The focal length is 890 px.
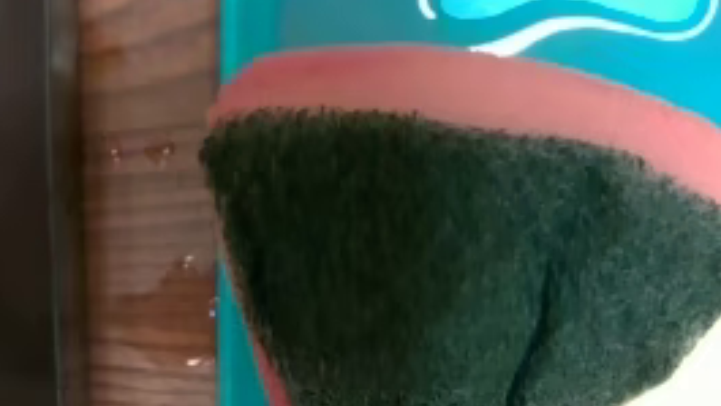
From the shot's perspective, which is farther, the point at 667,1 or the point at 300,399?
the point at 667,1

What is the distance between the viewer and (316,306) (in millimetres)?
91

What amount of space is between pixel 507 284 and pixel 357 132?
2.1 cm

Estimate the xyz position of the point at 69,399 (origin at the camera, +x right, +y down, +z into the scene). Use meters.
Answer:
(-0.087, 0.059, 0.270)

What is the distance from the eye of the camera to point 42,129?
26.4 cm

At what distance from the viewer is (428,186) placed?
85 millimetres

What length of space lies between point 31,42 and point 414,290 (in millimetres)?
205

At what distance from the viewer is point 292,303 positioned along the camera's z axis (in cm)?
9.2

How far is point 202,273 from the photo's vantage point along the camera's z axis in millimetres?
275

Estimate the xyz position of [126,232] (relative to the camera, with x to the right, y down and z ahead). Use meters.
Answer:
(-0.070, 0.009, 0.273)

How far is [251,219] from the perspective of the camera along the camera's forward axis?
3.67 inches

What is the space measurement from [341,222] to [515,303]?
19 millimetres

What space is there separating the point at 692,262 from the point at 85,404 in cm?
23.3

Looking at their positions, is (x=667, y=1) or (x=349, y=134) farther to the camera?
(x=667, y=1)

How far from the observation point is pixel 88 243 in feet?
0.900

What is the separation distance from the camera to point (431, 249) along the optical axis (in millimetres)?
86

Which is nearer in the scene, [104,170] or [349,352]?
[349,352]

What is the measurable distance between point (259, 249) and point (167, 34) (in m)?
0.180

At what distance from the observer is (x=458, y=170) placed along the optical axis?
0.085m

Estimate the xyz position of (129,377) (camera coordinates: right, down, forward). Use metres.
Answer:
(-0.072, 0.055, 0.283)

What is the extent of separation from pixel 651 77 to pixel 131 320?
17.4 cm
